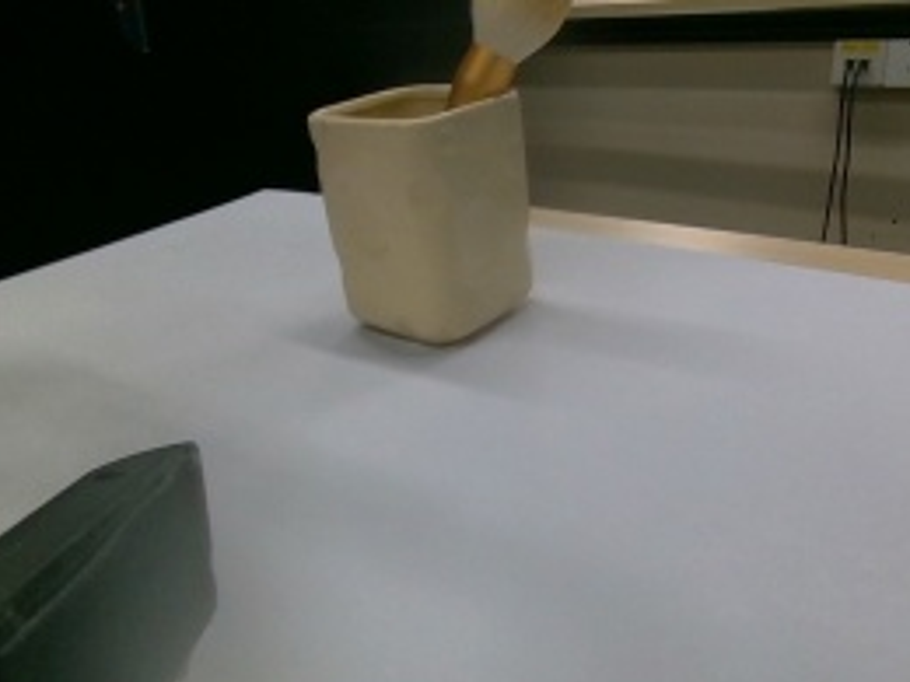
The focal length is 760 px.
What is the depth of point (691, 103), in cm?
148.7
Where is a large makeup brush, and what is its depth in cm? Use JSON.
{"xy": [488, 75], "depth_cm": 34.6}
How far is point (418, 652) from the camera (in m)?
0.213
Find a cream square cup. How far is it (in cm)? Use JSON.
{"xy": [421, 166], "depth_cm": 32.5}
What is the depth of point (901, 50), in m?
1.235
